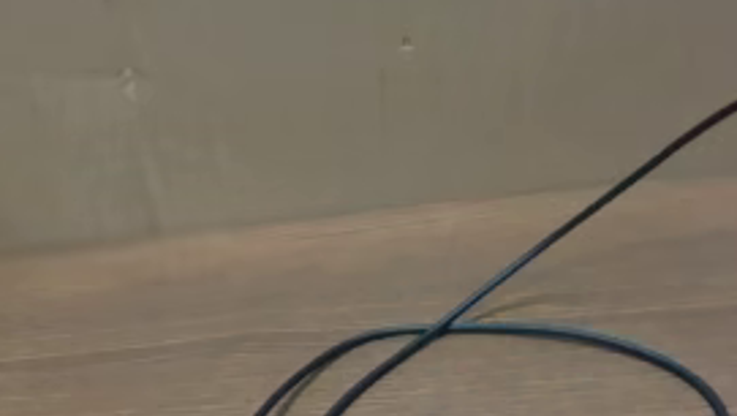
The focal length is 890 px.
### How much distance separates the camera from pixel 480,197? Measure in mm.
644

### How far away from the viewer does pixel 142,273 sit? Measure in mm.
596

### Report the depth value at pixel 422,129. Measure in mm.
624

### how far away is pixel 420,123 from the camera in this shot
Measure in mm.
623

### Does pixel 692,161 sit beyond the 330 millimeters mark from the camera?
yes

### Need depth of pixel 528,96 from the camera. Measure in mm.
616

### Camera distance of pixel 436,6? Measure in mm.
593

